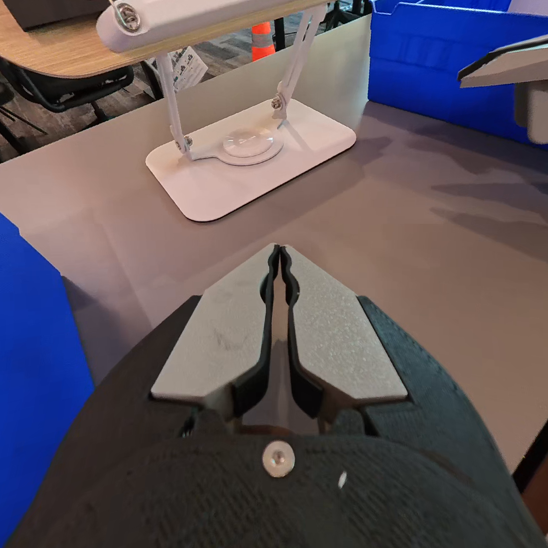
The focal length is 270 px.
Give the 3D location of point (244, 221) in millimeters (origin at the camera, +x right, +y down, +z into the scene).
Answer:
(-28, -53, 263)

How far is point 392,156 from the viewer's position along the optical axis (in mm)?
295

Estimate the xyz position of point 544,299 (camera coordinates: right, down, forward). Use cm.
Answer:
(19.2, 1.7, 18.6)

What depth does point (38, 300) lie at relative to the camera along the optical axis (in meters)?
0.18

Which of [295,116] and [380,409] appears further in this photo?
[295,116]

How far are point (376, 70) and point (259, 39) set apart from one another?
1595 mm

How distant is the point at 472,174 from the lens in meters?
0.26

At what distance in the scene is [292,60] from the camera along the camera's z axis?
0.29m

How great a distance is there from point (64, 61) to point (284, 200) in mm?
182

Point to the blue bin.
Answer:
[429, 54]

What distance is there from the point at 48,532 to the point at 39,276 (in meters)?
0.21

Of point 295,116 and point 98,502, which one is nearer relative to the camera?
point 98,502

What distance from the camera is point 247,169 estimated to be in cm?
30.4

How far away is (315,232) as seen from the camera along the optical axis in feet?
0.80

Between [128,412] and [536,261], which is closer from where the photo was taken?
[128,412]

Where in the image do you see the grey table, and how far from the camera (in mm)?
(412, 262), 216 mm

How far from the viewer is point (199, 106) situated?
0.41 metres

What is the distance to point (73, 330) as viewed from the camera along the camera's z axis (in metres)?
0.20

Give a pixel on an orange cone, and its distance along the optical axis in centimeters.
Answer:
(262, 40), 149.7 centimeters

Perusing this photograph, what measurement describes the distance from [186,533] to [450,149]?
1.213 feet
